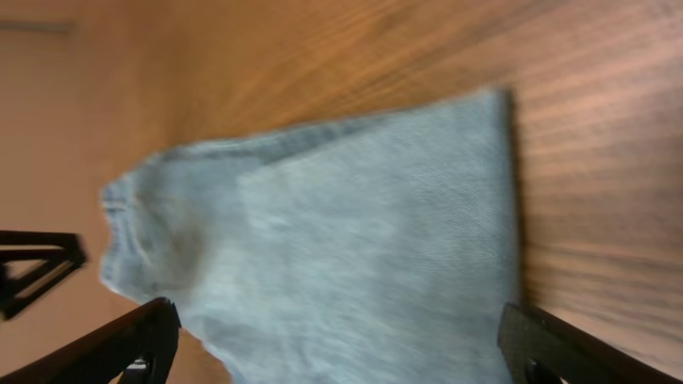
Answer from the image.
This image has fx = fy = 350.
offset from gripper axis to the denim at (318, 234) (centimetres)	left by 1.5 and down by 5.6
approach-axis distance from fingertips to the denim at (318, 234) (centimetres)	13.5
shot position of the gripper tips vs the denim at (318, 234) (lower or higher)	lower
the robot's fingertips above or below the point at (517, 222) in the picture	below
